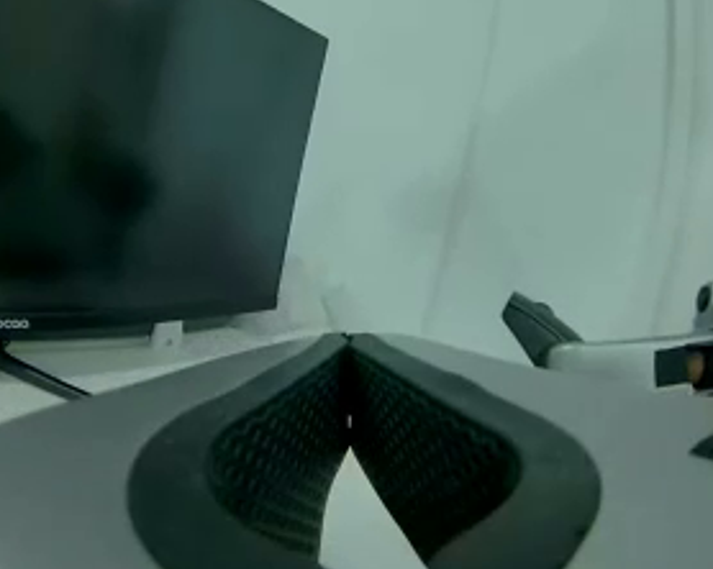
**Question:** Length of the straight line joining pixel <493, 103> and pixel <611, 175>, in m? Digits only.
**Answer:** 0.209

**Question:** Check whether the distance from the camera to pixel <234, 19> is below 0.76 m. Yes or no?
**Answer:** yes

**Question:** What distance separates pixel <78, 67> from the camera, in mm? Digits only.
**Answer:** 227

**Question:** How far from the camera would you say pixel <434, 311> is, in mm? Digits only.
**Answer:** 635

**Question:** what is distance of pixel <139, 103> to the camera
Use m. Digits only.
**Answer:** 0.279

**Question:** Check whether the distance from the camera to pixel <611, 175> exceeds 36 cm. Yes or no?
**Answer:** yes

